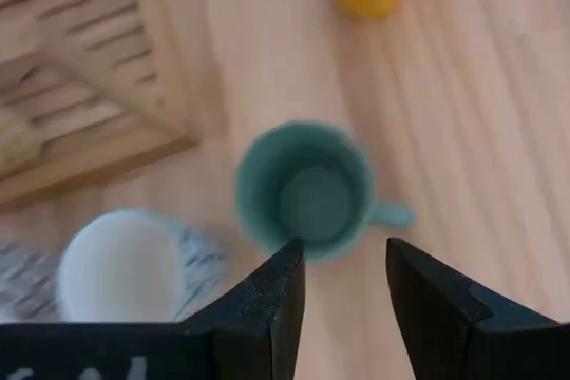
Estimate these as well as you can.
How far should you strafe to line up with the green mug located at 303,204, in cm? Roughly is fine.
left 2 centimeters

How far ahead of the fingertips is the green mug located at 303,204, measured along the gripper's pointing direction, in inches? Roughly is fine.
about 7 inches

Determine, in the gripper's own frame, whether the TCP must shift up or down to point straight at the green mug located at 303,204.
down

